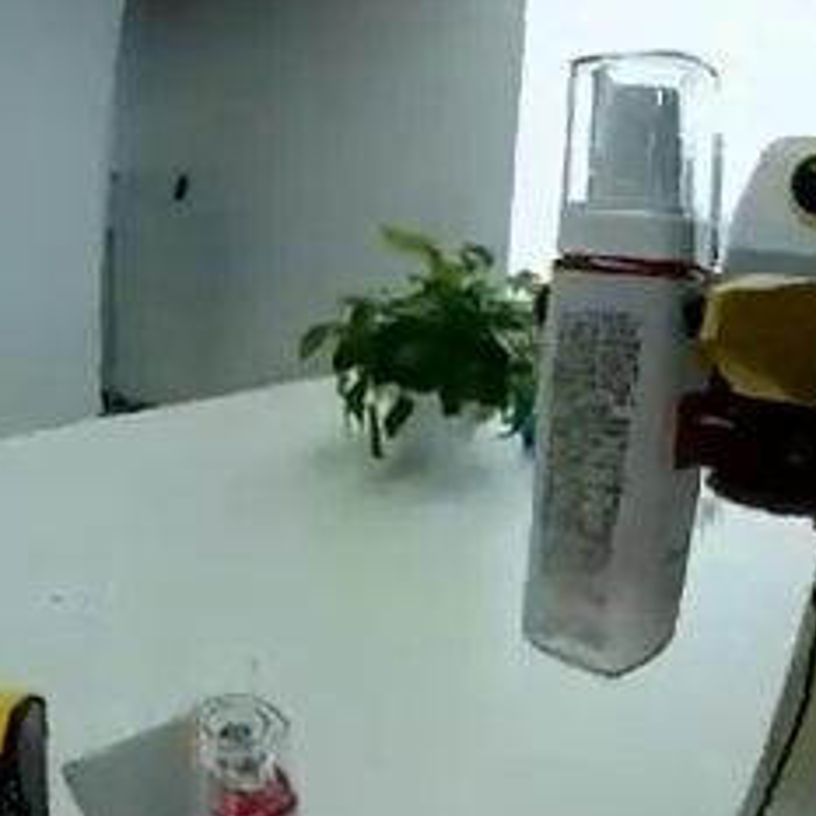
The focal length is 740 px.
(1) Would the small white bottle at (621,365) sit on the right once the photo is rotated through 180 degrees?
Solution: no
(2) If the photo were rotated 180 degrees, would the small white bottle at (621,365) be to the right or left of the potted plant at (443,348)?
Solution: left
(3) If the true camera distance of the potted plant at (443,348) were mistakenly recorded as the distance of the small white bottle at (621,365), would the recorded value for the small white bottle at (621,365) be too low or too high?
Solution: too high
